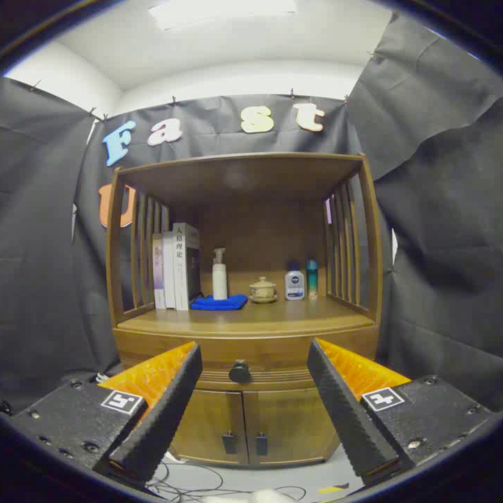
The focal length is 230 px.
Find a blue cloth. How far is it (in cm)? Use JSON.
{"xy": [207, 304], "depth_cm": 59.2}
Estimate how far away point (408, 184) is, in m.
0.758
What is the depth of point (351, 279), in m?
0.560
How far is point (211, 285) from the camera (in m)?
0.741
